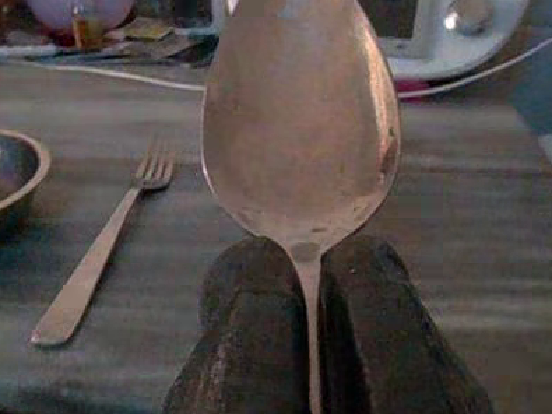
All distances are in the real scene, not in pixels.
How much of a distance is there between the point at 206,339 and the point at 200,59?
1.713ft

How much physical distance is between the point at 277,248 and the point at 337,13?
0.063 m

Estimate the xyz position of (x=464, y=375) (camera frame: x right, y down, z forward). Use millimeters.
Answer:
(21, 19, 63)

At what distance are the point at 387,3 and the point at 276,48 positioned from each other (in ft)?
1.295

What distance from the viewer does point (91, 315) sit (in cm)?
23.1

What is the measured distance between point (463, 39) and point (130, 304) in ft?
1.185

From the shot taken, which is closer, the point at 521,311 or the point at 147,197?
the point at 521,311

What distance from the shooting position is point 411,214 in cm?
30.6

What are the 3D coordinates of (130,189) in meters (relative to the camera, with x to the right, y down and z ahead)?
(-0.081, -0.010, 0.314)

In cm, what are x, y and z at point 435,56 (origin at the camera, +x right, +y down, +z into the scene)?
(13.0, -12.2, 46.9)

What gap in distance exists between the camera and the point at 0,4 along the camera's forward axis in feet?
1.976

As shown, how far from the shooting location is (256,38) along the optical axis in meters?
0.126

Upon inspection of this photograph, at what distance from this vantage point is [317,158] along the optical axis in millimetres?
122

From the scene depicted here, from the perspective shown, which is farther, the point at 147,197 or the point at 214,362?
the point at 147,197

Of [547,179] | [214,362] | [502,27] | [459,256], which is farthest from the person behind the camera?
[502,27]

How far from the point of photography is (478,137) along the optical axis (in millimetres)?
412

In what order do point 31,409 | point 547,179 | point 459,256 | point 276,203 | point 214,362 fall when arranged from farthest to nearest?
point 547,179, point 459,256, point 31,409, point 276,203, point 214,362

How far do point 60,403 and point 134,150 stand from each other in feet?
0.675

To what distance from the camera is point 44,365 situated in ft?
0.682

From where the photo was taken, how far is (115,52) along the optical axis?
57.9 cm

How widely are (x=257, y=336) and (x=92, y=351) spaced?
6.63 inches

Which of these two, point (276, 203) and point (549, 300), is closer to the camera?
point (276, 203)

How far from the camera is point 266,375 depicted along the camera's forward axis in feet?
0.197
